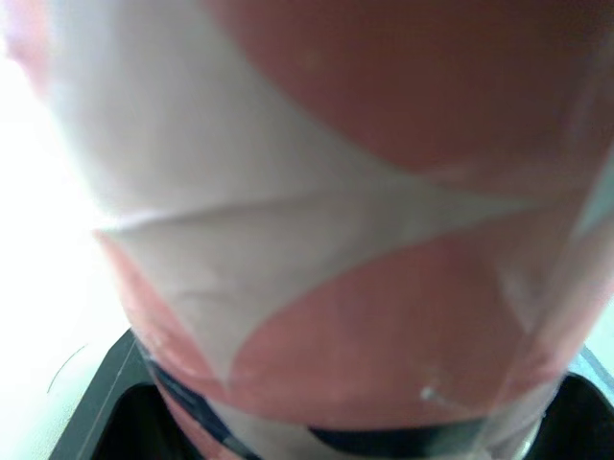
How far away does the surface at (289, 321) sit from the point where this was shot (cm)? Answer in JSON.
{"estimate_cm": 10.2}
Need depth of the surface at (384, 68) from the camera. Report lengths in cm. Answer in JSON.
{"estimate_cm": 10.2}
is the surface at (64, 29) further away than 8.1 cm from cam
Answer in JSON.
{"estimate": true}
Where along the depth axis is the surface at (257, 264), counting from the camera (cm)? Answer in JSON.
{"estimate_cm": 11.6}
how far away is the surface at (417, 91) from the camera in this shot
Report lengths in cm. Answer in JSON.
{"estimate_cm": 10.5}
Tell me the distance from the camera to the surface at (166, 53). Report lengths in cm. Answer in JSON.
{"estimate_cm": 10.5}
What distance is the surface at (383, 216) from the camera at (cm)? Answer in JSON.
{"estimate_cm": 11.6}
